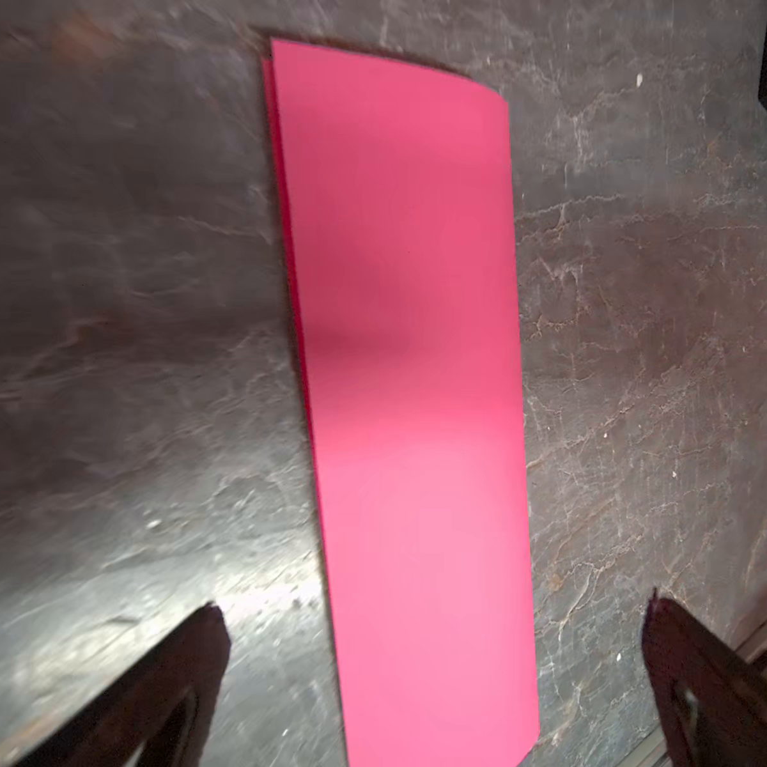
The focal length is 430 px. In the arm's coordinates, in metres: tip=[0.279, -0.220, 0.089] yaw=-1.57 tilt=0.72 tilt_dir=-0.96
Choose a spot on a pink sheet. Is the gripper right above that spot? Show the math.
Pink sheet: pixel (391, 134)
Where the gripper would land: (308, 510)
Gap right in the picture ~ 0.036 m
Gap up in the picture ~ 0.134 m
Picture right, in the arm's axes = (cos(yaw), sin(yaw)) = (cos(-1.57), sin(-1.57)) = (0.001, -1.000)
Picture up, in the arm's axes = (-sin(yaw), cos(yaw)) = (1.000, 0.001)
Move = gap right * picture right + gap up * picture up = 0.036 * (0.001, -1.000) + 0.134 * (1.000, 0.001) = (0.134, -0.036) m
Goal = tip + move = (0.279, -0.220) + (0.134, -0.036) = (0.413, -0.256) m
Length of the move = sqrt(0.134**2 + (-0.036)**2) = 0.139 m
Lined up (within 0.02 m)? 0.139 >= 0.02, so no
